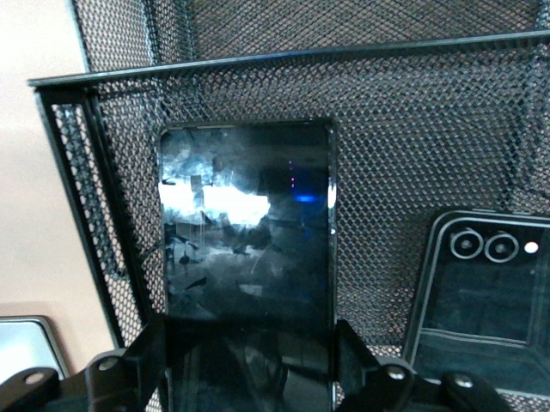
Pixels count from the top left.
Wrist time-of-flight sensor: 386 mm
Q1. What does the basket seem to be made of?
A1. Black metal mesh

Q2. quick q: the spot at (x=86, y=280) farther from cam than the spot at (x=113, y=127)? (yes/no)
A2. yes

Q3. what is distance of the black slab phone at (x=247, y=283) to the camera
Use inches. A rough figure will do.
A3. 6 inches

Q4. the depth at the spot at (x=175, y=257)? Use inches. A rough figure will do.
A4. 6 inches

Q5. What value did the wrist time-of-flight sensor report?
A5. 386 mm

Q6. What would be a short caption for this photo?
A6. Gripper reaching for electronics

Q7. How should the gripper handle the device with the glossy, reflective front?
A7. Grip its edges gently

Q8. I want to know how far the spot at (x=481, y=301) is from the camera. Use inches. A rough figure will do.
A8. 5 inches

